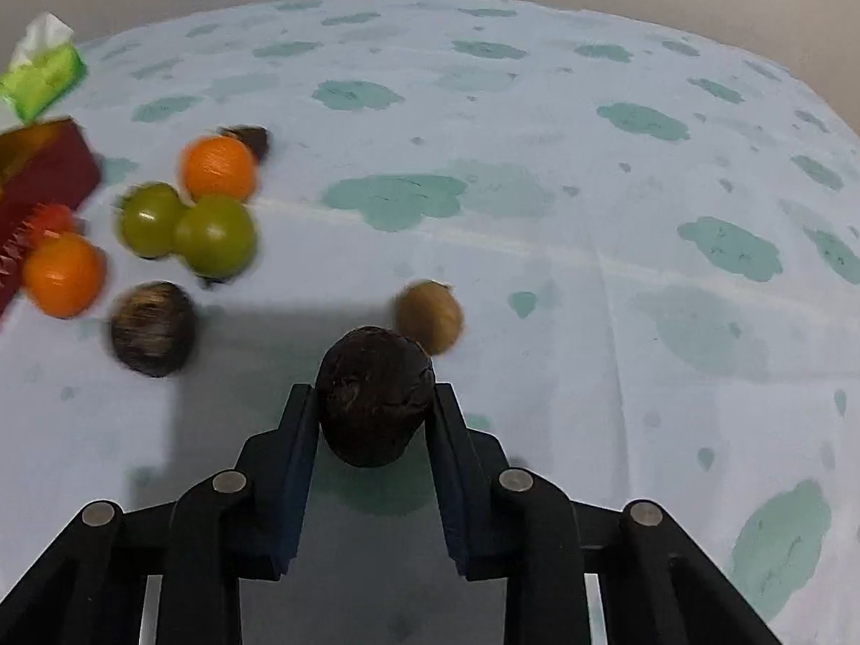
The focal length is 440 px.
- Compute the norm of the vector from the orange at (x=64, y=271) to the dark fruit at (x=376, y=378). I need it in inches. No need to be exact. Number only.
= 6
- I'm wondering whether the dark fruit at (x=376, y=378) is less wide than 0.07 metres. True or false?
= true
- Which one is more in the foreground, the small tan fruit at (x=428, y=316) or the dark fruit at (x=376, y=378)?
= dark fruit
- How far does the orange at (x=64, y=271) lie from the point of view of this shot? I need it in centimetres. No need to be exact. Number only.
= 17
